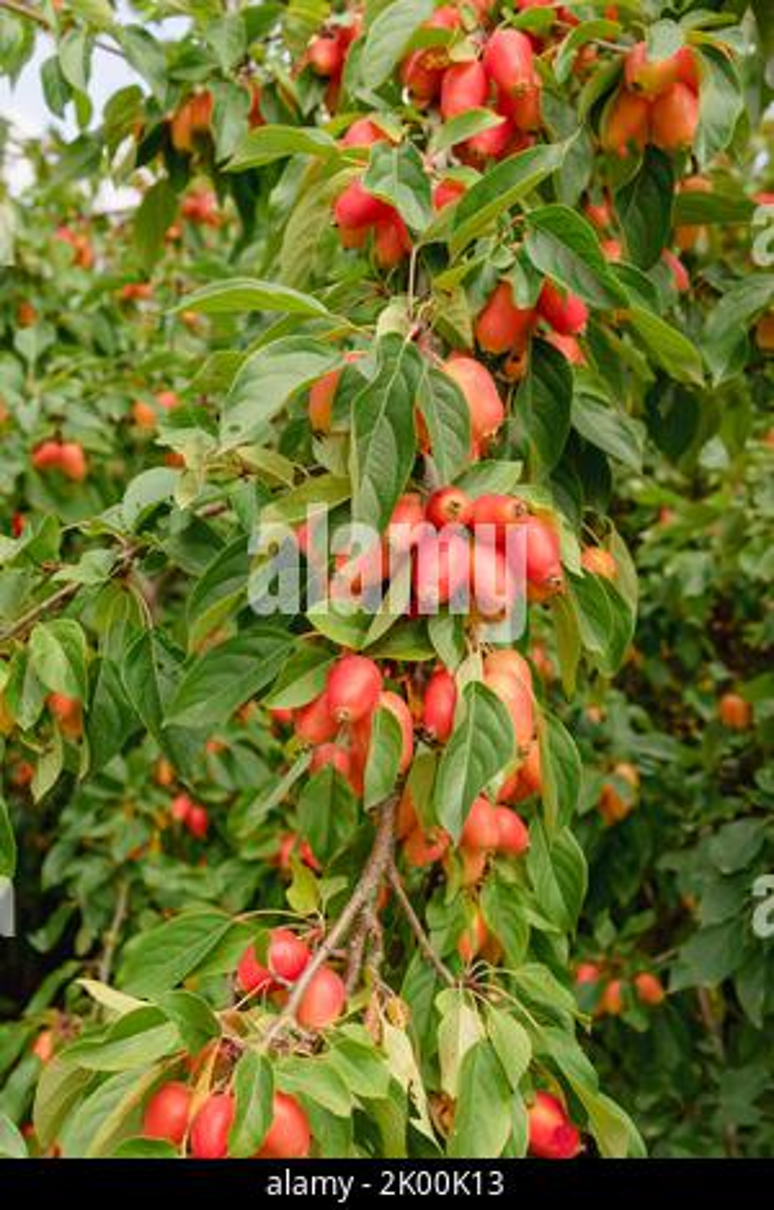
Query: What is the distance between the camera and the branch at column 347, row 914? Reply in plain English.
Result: About 0.971 m.
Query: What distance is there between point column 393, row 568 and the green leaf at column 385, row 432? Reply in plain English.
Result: About 0.062 m, straight-line.
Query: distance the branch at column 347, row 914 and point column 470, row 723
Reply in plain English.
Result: Approximately 0.109 m.
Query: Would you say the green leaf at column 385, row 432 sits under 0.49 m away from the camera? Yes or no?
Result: No.
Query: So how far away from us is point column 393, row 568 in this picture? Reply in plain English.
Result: 0.970 m, roughly.
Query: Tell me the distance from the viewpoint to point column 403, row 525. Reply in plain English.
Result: 0.971 m, roughly.
